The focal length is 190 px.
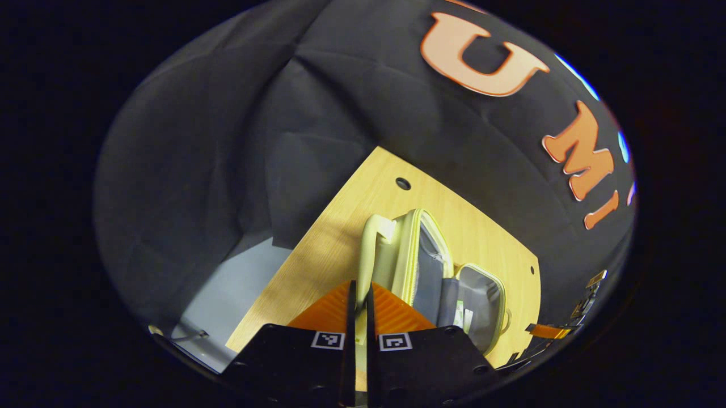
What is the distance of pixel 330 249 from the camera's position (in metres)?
0.327

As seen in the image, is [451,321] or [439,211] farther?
[439,211]

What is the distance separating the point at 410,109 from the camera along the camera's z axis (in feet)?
1.494

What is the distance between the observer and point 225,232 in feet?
2.327

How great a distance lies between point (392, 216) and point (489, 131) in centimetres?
40.6

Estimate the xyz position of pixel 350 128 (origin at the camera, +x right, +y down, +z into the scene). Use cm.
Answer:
(-4.2, -31.6, 58.1)

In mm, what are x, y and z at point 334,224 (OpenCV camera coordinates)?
(-58, 39, 368)

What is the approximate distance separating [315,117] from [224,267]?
114.3 cm

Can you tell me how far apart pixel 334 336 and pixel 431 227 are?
259mm

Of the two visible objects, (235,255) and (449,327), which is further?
(235,255)

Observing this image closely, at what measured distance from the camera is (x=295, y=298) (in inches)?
9.44

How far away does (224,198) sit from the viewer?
559 millimetres

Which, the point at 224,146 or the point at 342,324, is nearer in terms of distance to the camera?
the point at 342,324

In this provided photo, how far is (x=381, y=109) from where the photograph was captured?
0.487 m

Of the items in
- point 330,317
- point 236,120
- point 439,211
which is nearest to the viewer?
point 330,317

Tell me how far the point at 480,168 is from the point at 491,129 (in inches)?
6.51

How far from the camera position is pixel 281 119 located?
50.4cm

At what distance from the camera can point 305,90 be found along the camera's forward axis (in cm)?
43.9

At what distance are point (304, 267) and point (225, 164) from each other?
48.1cm

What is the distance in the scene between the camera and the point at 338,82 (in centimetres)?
42.3

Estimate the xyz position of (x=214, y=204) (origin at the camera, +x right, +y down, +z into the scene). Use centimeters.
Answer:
(-56.2, -1.4, 52.2)

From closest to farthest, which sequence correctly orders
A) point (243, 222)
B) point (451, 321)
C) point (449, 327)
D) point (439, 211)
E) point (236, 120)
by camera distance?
1. point (449, 327)
2. point (451, 321)
3. point (236, 120)
4. point (439, 211)
5. point (243, 222)

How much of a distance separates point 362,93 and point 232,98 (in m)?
0.378
